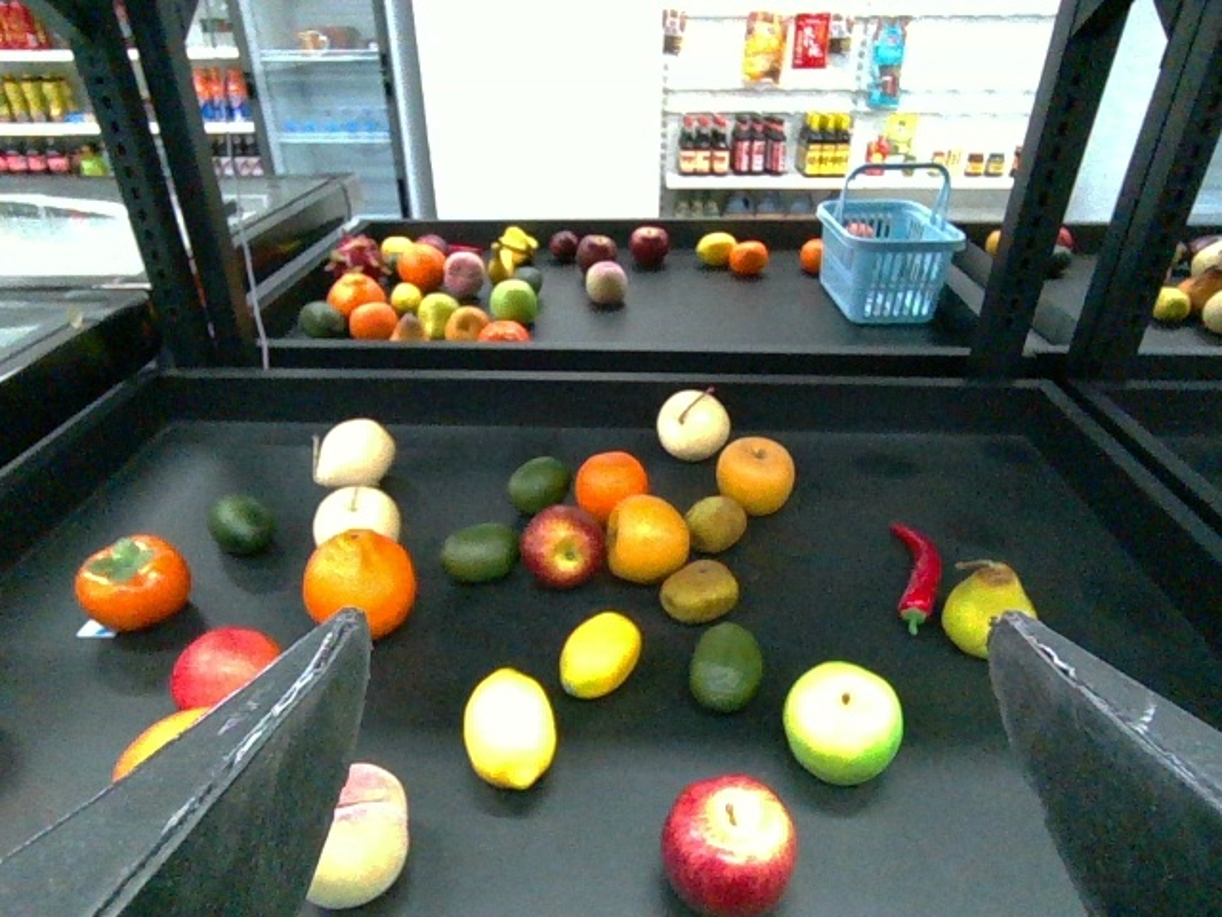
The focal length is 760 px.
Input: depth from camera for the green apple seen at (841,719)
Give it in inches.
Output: I'd estimate 21.3 in.
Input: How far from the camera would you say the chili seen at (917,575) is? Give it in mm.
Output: Somewhere near 728 mm.
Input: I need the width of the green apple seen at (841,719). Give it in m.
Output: Approximately 0.085 m.
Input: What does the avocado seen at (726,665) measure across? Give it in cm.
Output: roughly 5.7 cm
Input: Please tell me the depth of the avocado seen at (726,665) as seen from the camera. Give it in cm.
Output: Approximately 60.0 cm.
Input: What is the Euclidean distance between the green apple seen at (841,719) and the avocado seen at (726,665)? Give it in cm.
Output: approx 9.7 cm
